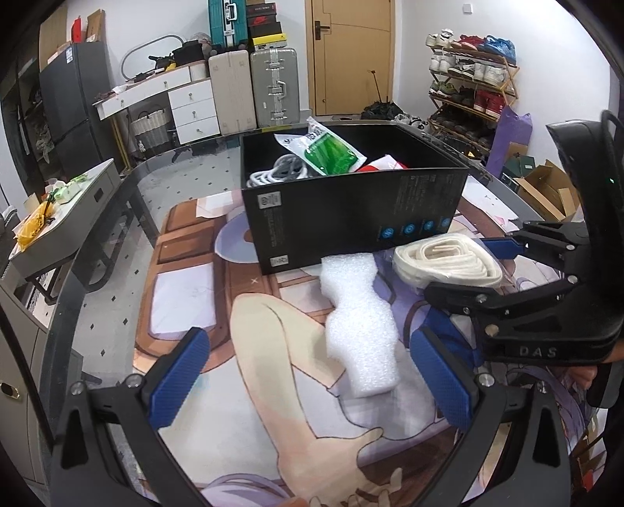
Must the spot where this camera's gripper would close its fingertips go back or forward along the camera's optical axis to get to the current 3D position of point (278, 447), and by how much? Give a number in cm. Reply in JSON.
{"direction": "back", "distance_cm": 3.3}

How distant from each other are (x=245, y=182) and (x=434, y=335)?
0.134 meters

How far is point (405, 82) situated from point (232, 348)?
9.189ft

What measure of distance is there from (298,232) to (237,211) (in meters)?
0.112

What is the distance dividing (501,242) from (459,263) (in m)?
0.047

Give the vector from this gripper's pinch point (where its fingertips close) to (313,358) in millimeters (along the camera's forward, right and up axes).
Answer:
(5, 2, -25)

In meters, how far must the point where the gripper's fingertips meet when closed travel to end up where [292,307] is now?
0.034

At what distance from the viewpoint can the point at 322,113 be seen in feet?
7.049

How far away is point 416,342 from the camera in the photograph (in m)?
0.100

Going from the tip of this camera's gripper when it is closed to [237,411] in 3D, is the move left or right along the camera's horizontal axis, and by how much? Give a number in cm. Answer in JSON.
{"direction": "left", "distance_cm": 4.1}

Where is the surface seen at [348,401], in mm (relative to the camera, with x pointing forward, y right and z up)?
(116, 21, -80)

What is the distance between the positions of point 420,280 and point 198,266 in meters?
0.176

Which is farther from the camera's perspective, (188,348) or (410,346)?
(410,346)

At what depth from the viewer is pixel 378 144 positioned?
9.58 inches

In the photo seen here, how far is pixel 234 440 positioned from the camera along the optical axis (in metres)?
0.099

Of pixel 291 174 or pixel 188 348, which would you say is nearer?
pixel 188 348

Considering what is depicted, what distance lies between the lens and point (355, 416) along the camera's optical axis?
0.110m

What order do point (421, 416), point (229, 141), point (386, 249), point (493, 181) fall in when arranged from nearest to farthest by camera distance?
1. point (421, 416)
2. point (386, 249)
3. point (493, 181)
4. point (229, 141)

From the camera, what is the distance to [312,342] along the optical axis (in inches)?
5.65

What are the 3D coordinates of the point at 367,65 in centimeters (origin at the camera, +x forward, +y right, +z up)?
(181.3, 58.9, 198.9)

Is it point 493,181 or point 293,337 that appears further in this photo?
point 493,181

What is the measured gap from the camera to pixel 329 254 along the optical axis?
184 millimetres

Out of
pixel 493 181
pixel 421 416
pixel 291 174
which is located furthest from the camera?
pixel 493 181

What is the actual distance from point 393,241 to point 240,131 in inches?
74.56

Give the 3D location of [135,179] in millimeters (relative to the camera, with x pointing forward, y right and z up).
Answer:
(398, -380, 173)

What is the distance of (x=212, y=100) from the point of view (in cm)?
141.2

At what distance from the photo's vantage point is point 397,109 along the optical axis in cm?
192.6
